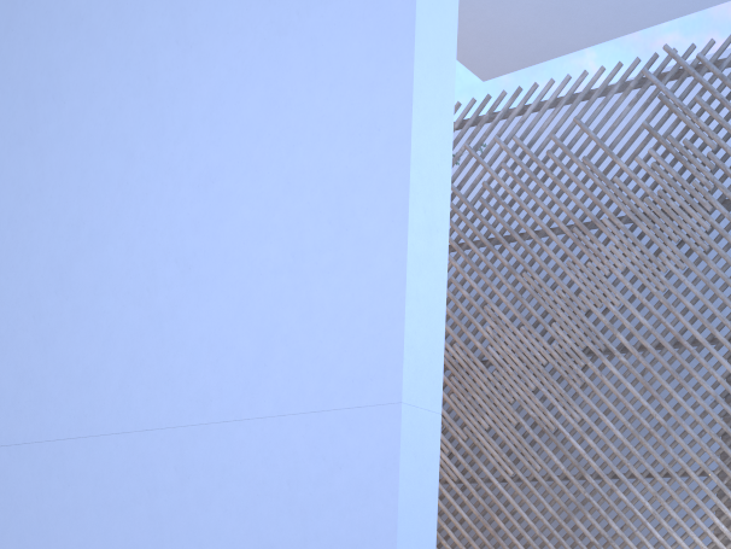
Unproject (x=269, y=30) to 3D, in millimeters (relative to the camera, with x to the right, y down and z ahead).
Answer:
(-272, -626, 3441)

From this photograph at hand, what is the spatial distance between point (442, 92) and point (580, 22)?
11.6 feet

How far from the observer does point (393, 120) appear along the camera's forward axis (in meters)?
3.06

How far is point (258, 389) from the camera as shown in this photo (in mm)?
3167

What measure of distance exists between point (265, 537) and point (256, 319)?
25.4 inches

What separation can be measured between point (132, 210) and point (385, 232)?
3.57 ft

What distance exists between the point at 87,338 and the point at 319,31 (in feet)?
4.09

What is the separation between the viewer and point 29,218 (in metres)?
4.07

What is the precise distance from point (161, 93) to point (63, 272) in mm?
688

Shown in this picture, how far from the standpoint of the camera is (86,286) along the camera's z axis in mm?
3793

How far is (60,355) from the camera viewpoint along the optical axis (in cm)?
382

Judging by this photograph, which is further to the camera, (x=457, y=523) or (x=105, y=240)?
(x=457, y=523)

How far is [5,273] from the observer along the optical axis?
4119 millimetres

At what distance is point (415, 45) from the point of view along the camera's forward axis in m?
3.08

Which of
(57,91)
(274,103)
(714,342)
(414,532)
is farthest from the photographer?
(714,342)

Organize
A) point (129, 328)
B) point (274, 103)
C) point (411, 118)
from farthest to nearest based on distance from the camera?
point (129, 328) → point (274, 103) → point (411, 118)

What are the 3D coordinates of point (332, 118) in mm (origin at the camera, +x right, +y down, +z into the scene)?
(-90, -384, 3208)

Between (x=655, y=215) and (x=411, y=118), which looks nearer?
(x=411, y=118)

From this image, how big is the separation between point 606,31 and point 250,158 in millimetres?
3665

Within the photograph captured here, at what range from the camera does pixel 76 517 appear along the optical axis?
361 cm

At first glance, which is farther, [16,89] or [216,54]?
[16,89]

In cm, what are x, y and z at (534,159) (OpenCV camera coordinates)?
(109, -66, 734)

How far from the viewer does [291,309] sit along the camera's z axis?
3.15 m
